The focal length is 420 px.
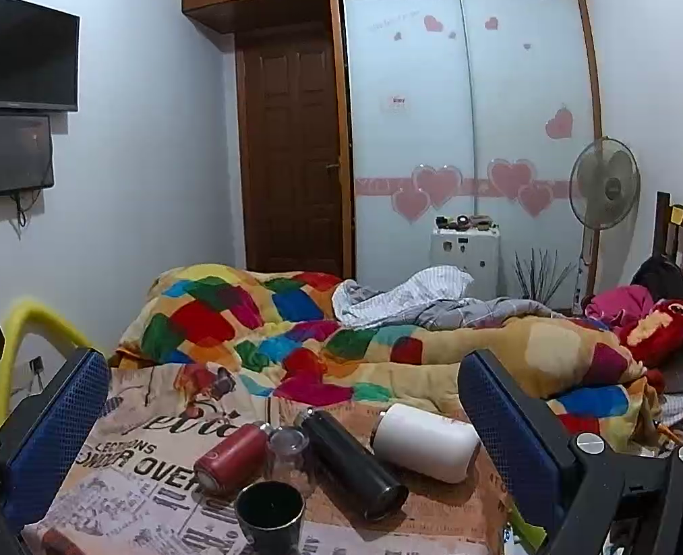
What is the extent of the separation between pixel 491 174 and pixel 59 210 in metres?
2.171

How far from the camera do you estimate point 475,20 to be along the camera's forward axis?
1.951 metres

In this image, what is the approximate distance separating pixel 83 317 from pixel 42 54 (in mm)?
1145

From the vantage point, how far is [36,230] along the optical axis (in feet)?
4.259

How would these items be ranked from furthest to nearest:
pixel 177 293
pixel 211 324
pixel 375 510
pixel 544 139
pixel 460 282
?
pixel 544 139 → pixel 460 282 → pixel 177 293 → pixel 211 324 → pixel 375 510

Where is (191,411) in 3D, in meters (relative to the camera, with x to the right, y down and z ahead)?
(-0.293, 0.276, 0.771)

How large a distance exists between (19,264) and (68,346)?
44.7cm

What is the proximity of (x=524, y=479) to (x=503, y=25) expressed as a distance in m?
2.506

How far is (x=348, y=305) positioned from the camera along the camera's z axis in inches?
51.87

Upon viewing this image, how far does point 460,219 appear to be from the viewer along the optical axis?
2105 mm

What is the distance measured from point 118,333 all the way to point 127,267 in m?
0.345

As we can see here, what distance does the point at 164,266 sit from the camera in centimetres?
225.6

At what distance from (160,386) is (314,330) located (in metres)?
0.436

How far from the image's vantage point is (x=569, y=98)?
1.975m

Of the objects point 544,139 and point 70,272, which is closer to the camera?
point 70,272

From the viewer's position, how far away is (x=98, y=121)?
5.237 ft

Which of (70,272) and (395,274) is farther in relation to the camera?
(395,274)

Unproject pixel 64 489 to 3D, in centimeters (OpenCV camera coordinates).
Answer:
(-40.4, 34.3, 47.6)

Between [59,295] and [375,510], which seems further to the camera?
[59,295]

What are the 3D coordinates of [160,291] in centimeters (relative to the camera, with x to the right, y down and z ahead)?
(-55.7, 5.1, 120.6)

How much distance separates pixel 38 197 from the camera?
1.291m

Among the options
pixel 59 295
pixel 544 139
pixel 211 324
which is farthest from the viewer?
pixel 544 139

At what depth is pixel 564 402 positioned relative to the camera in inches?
29.25
